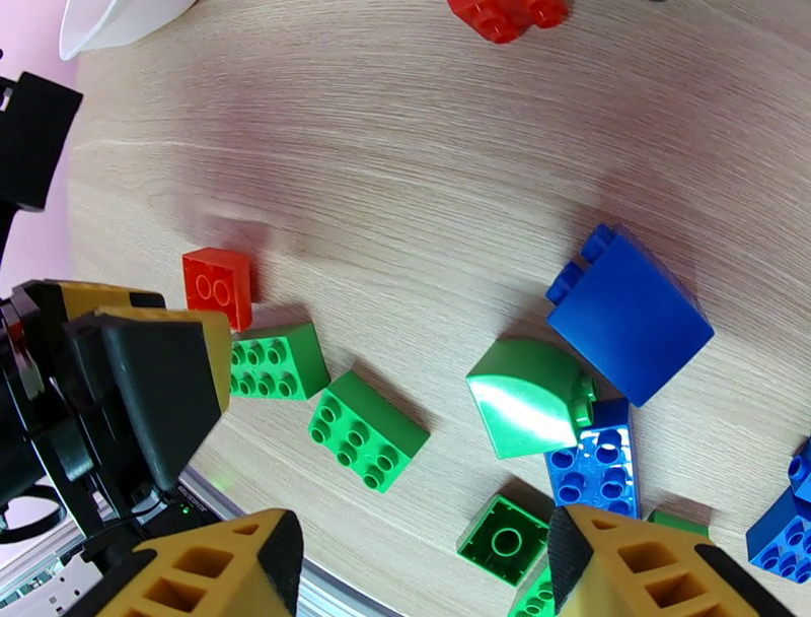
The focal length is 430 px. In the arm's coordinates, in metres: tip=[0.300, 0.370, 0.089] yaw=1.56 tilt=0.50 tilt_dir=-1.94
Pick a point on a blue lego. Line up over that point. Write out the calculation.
Blue lego: at (623, 312)
Spot straight below the gripper: (495, 432)
Gap right in the picture: about 0.035 m
Gap up in the picture: about 0.044 m
Picture right, in the arm's axes = (cos(yaw), sin(yaw)) = (cos(1.56), sin(1.56)) = (0.011, 1.000)
Picture up, in the arm's axes = (-sin(yaw), cos(yaw)) = (-1.000, 0.011)
Move = gap right * picture right + gap up * picture up = 0.035 * (0.011, 1.000) + 0.044 * (-1.000, 0.011) = (-0.044, 0.035) m
New position = tip + move = (0.300, 0.370) + (-0.044, 0.035) = (0.256, 0.405) m
Length of the move = sqrt((-0.044)^2 + 0.035^2) = 0.056 m
Already lined up (within 0.02 m)? 0.056 >= 0.02, so no
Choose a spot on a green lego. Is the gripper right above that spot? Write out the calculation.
Green lego: at (373, 439)
Spot straight below the gripper: (495, 432)
Gap right in the picture: about -0.056 m
Gap up in the picture: about -0.029 m
Picture right, in the arm's axes = (cos(yaw), sin(yaw)) = (cos(1.56), sin(1.56)) = (0.011, 1.000)
Picture up, in the arm's axes = (-sin(yaw), cos(yaw)) = (-1.000, 0.011)
Move = gap right * picture right + gap up * picture up = -0.056 * (0.011, 1.000) + (-0.029) * (-1.000, 0.011) = (0.028, -0.056) m
New position = tip + move = (0.300, 0.370) + (0.028, -0.056) = (0.328, 0.314) m
Length of the move = sqrt(0.028^2 + (-0.056)^2) = 0.063 m
Lined up (within 0.02 m)? 0.063 >= 0.02, so no
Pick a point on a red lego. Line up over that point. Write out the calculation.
Red lego: at (215, 273)
Spot straight below the gripper: (495, 432)
Gap right in the picture: about -0.144 m
Gap up in the picture: about 0.037 m
Picture right, in the arm's axes = (cos(yaw), sin(yaw)) = (cos(1.56), sin(1.56)) = (0.011, 1.000)
Picture up, in the arm's axes = (-sin(yaw), cos(yaw)) = (-1.000, 0.011)
Move = gap right * picture right + gap up * picture up = -0.144 * (0.011, 1.000) + 0.037 * (-1.000, 0.011) = (-0.039, -0.144) m
New position = tip + move = (0.300, 0.370) + (-0.039, -0.144) = (0.261, 0.226) m
Length of the move = sqrt((-0.039)^2 + (-0.144)^2) = 0.149 m
Already lined up (within 0.02 m)? 0.149 >= 0.02, so no
